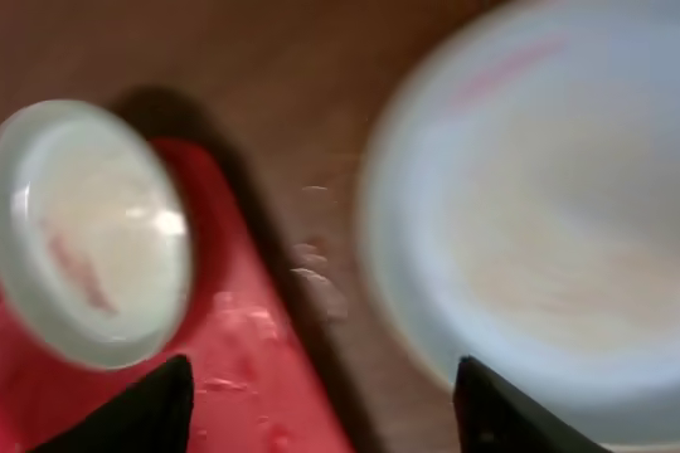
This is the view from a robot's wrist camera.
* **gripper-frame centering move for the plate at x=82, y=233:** left: 18 cm, down: 6 cm
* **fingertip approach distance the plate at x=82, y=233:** 19 cm
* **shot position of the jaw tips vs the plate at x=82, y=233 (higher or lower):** lower
